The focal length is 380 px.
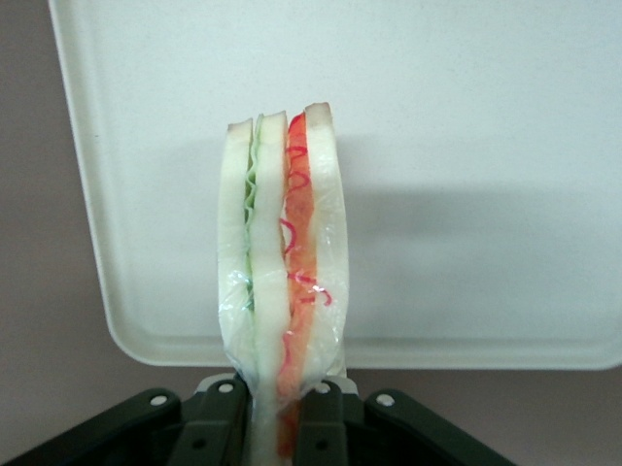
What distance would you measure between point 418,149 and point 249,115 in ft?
0.347

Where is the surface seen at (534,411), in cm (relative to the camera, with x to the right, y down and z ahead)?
(16.9, 13.3, 28.8)

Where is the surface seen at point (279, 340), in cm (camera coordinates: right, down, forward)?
(-1.1, 3.2, 11.8)

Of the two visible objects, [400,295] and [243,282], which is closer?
[243,282]

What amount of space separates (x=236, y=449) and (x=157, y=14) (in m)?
0.228

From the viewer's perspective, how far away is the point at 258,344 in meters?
0.118

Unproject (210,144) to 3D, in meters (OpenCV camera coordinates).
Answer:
(-0.065, -0.059, 0.235)

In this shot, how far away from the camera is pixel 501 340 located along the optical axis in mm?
269

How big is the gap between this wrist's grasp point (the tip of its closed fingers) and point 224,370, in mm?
142

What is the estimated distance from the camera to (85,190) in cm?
24.1

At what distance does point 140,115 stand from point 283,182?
0.150m

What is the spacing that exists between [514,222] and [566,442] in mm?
191

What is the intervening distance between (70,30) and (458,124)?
0.234 m

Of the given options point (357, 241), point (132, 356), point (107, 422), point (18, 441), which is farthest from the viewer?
point (18, 441)

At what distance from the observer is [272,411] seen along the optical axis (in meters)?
0.113

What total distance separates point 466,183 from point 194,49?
18.3cm

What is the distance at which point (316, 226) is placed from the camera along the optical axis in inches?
4.96

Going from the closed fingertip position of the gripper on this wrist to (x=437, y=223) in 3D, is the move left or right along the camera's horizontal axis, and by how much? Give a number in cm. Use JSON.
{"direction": "right", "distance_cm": 9.3}

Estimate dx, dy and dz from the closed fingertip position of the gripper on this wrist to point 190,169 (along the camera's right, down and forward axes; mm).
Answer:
(-66, -96, 77)

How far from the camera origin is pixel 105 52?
0.221m

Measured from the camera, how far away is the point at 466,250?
0.822 feet

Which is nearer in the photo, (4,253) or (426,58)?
(426,58)

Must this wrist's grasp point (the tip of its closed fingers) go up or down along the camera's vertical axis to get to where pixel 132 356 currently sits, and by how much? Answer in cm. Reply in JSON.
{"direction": "down", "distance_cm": 3.4}

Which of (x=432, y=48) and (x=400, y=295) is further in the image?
(x=400, y=295)

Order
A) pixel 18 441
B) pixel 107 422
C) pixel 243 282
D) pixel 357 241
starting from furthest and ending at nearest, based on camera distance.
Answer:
1. pixel 18 441
2. pixel 357 241
3. pixel 243 282
4. pixel 107 422

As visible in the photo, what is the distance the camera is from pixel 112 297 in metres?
0.265

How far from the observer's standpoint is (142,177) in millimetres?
242
